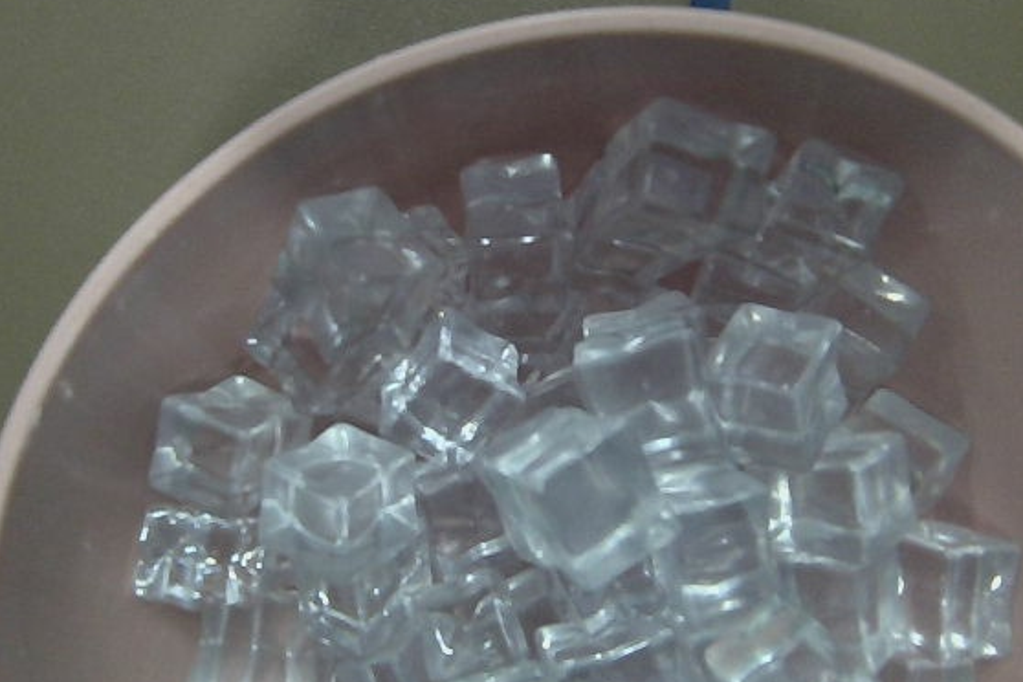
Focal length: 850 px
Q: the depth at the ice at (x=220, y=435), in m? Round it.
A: Roughly 0.16 metres.
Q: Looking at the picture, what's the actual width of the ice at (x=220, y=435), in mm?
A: Roughly 22 millimetres.
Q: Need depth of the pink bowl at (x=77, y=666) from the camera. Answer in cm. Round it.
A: Roughly 15 centimetres.
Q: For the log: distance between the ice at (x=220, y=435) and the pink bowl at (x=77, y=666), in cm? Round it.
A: Roughly 5 centimetres.
